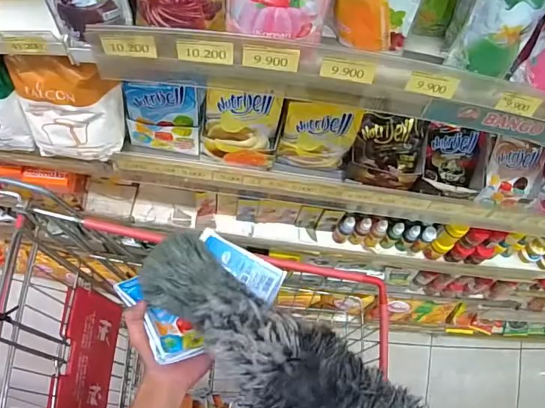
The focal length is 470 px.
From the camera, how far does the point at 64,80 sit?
482 mm

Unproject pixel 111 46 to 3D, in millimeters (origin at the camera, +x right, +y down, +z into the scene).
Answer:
(-147, -148, 398)

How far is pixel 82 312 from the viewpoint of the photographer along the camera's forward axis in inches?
28.69

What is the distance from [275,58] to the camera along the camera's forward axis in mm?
407

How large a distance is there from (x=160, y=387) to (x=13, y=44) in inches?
16.36

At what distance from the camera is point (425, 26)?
46.1 centimetres

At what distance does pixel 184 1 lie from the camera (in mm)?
356

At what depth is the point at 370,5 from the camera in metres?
0.395

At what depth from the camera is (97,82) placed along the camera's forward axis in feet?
1.660

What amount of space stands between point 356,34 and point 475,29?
4.71 inches

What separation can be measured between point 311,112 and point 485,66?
9.22 inches

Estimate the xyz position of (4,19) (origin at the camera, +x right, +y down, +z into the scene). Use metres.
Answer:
(-0.294, -0.210, 0.426)

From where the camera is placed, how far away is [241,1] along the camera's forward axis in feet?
1.182

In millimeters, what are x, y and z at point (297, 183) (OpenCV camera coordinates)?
(36, -28, 646)

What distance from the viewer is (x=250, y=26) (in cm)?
38.1

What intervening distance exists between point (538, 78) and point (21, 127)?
0.648 m
